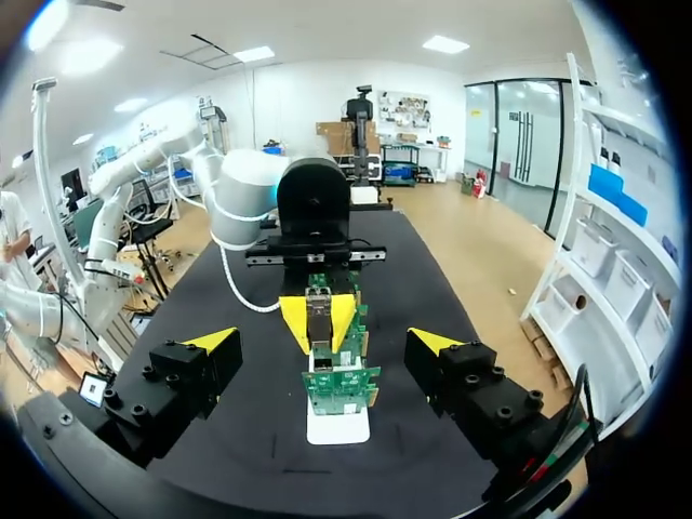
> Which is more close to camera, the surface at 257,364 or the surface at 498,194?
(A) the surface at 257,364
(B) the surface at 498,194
A
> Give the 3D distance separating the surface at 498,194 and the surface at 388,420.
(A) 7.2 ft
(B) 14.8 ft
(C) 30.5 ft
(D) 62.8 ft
B
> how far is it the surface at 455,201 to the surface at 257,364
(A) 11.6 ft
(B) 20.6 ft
A
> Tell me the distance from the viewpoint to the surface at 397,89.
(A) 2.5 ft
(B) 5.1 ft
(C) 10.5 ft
C
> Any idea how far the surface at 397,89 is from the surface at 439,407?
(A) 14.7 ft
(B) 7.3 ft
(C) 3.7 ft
A
